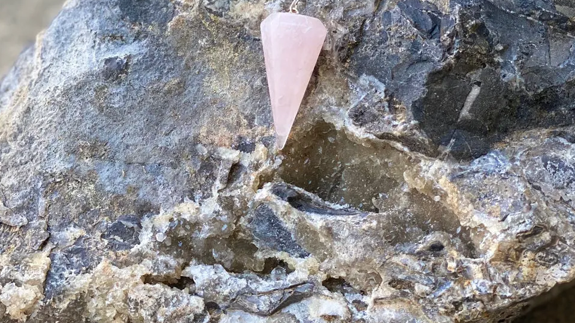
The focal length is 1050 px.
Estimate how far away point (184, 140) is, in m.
0.30
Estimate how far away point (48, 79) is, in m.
0.31
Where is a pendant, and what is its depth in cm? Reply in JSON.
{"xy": [290, 64], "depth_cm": 29.7}
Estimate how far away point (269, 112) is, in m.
0.30
